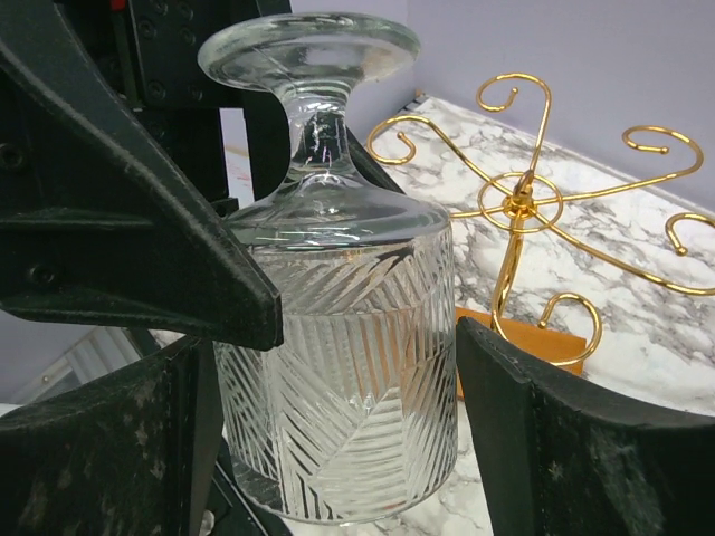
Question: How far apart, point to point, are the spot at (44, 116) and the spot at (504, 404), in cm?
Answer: I get 12.1 cm.

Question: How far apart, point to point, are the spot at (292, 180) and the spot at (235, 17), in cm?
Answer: I get 8.8 cm.

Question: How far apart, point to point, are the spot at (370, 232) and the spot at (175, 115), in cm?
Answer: I get 10.2 cm.

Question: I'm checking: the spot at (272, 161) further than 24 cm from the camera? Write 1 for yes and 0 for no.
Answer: 0

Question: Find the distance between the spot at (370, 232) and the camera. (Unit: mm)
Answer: Its depth is about 97 mm.

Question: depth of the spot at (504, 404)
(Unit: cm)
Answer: That's 9.5 cm.

